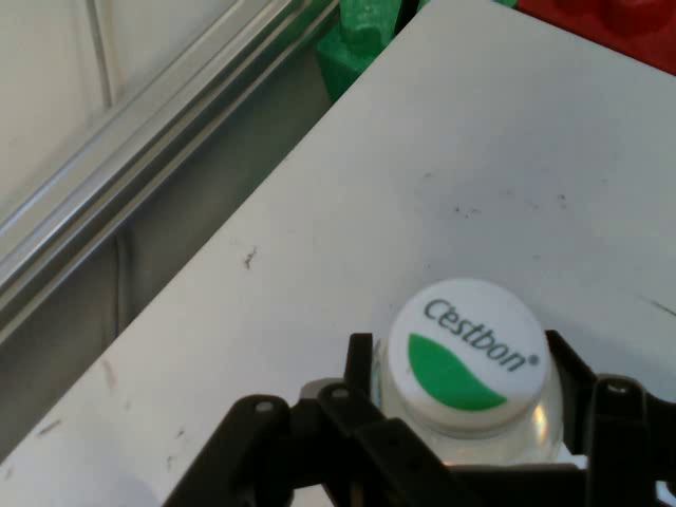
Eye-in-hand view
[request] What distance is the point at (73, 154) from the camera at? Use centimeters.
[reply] About 57.9 cm
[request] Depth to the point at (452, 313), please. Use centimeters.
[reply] About 16.5 cm
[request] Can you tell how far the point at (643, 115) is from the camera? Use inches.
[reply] About 18.4 in
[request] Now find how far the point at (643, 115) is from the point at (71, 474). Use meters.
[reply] About 0.468 m
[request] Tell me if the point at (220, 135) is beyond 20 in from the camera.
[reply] Yes
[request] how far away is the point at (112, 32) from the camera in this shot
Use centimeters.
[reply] About 54.8 cm
